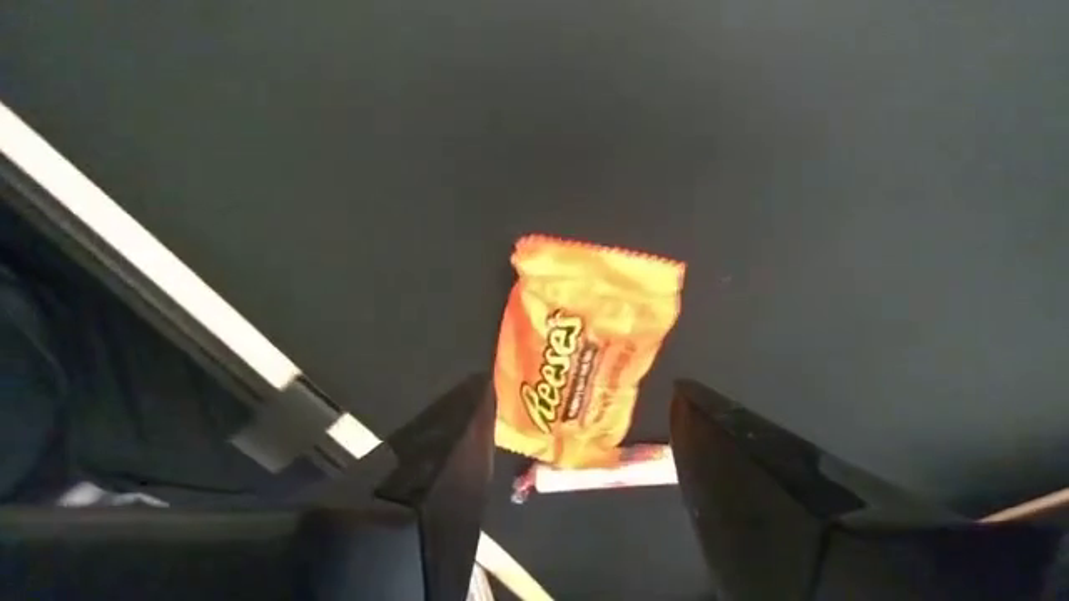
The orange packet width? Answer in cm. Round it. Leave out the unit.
5
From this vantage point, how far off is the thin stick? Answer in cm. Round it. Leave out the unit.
20
